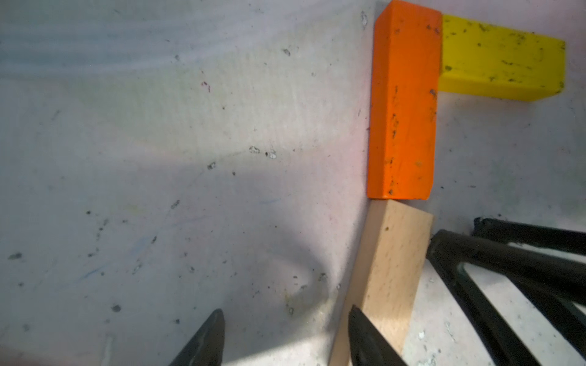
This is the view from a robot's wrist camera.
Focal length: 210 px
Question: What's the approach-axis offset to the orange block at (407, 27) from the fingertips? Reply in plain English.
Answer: Moving straight along its axis, the tool tip reaches the level of the orange block at (407, 27) after 55 mm.

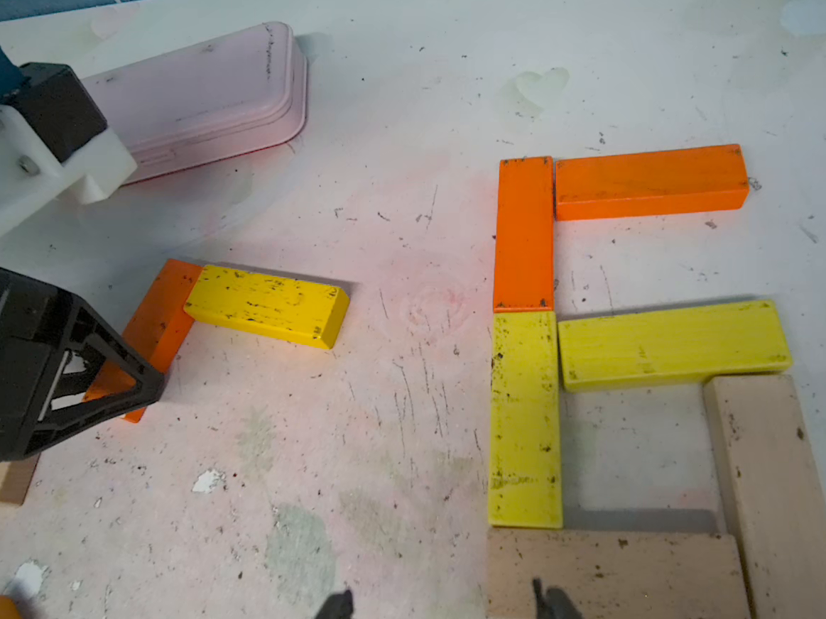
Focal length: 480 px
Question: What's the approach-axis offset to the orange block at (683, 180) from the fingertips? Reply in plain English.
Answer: Moving straight along its axis, the tool tip reaches the level of the orange block at (683, 180) after 184 mm.

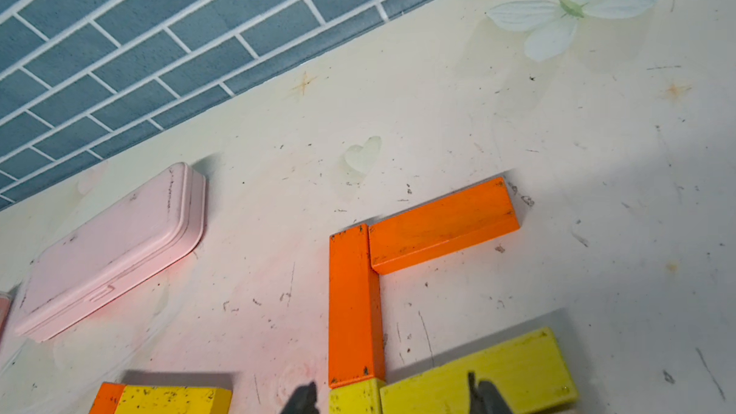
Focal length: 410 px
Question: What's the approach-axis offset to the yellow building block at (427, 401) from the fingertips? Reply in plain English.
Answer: Moving straight along its axis, the tool tip reaches the level of the yellow building block at (427, 401) after 67 mm.

